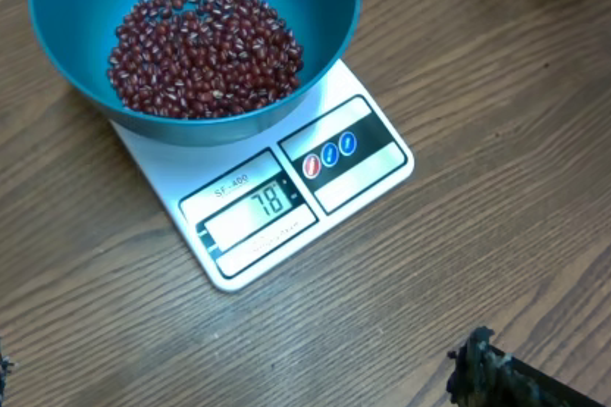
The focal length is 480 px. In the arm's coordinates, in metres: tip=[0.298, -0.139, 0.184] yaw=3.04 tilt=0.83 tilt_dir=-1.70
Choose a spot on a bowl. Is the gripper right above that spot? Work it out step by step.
Bowl: pixel (71, 18)
Spot straight below the gripper: (223, 374)
Offset right in the picture ~ -0.089 m
Offset up in the picture ~ 0.184 m
Picture right, in the arm's axes = (cos(yaw), sin(yaw)) = (cos(3.04), sin(3.04)) = (-0.995, 0.101)
Picture up, in the arm's axes = (-sin(yaw), cos(yaw)) = (-0.101, -0.995)
Move = offset right * picture right + offset up * picture up = -0.089 * (-0.995, 0.101) + 0.184 * (-0.101, -0.995) = (0.070, -0.192) m
New position = tip + move = (0.298, -0.139) + (0.070, -0.192) = (0.368, -0.331) m
Distance to move = sqrt(0.070**2 + (-0.192)**2) = 0.204 m
Lined up (within 0.02 m)? 0.204 >= 0.02, so no
